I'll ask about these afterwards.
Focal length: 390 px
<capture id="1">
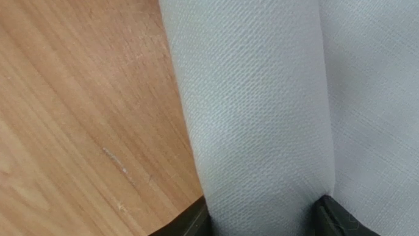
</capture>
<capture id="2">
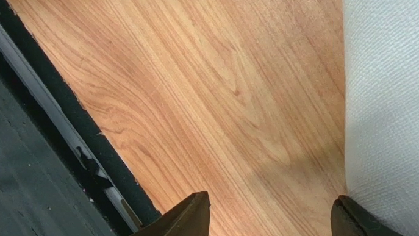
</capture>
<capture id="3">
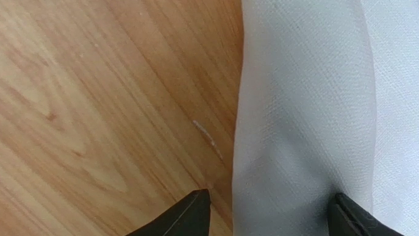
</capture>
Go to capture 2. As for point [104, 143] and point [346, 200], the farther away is point [104, 143].
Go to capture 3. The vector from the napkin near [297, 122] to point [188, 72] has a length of 0.04 metres.
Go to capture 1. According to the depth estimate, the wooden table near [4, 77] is 0.16 metres from the camera.
